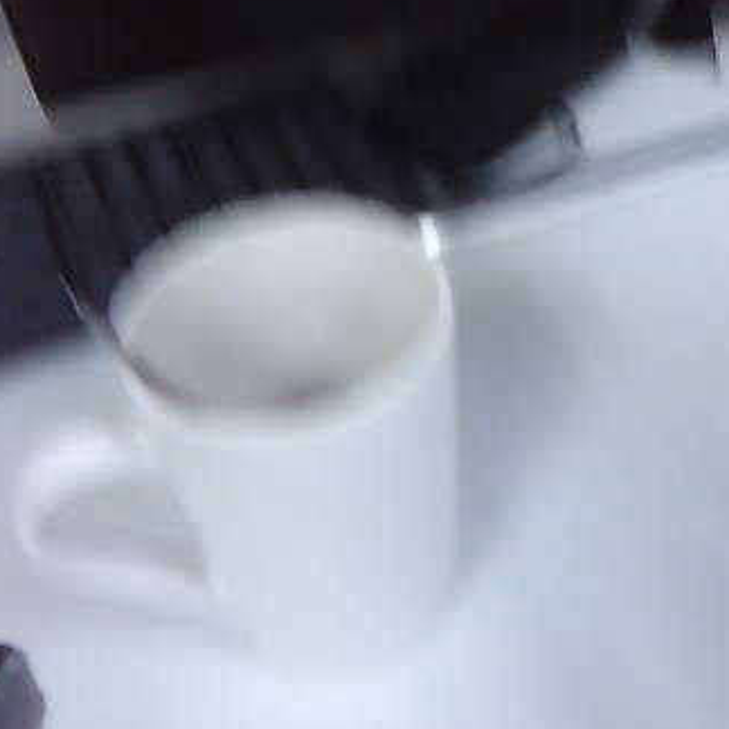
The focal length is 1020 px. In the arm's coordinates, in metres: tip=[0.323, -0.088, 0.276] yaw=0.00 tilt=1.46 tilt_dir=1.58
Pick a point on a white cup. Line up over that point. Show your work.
White cup: at (293, 313)
Going straight down, the gripper lands: below the image
Error right in the image ≈ -0.064 m
Error up in the image ≈ 0.184 m
Image right, in the arm's axes = (cos(yaw), sin(yaw)) = (cos(0.00), sin(0.00)) = (1.000, 0.000)
Image up, in the arm's axes = (-sin(yaw), cos(yaw)) = (0.000, 1.000)
Move = error right × image right + error up × image up = -0.064 × (1.000, 0.000) + 0.184 × (0.000, 1.000) = (-0.064, 0.184) m
Target = tip + move = (0.323, -0.088) + (-0.064, 0.184) = (0.259, 0.096) m
Length of the move = √((-0.064)² + 0.184²) = 0.195 m
Lined up already (within 0.02 m)? 0.195 ≥ 0.02, so no
